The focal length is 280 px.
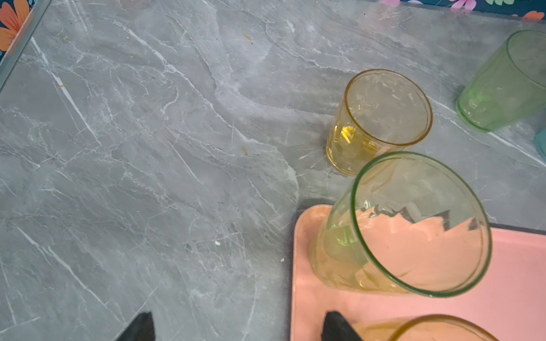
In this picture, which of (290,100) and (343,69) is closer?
(290,100)

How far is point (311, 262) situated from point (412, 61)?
33.0 cm

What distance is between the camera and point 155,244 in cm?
28.2

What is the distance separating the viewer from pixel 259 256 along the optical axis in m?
0.295

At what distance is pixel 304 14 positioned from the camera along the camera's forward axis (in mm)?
455

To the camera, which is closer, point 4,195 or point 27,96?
point 4,195

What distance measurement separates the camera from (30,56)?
348 mm

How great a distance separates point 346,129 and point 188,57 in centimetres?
24.5

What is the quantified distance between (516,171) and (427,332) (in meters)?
0.332

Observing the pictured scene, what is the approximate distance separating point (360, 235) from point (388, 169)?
0.057m

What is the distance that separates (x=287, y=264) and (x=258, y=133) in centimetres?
15.0

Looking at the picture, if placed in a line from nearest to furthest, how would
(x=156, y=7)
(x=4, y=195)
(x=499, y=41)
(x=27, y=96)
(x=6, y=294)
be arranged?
(x=6, y=294)
(x=4, y=195)
(x=27, y=96)
(x=156, y=7)
(x=499, y=41)

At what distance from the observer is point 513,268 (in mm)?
333

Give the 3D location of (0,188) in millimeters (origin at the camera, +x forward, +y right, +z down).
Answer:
(276, -301, 18)

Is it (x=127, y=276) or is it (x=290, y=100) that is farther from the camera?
(x=290, y=100)

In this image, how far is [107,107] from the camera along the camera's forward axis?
1.101 feet

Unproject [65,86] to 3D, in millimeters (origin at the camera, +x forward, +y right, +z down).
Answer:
(338, -272, -103)

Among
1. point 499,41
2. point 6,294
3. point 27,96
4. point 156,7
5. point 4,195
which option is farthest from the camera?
point 499,41

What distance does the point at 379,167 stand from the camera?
0.641 feet

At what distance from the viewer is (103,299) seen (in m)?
0.254

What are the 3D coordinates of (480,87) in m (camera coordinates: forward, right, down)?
(0.370, 0.246, -0.094)

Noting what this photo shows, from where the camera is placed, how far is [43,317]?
0.239 meters

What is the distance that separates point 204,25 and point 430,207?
0.376 metres
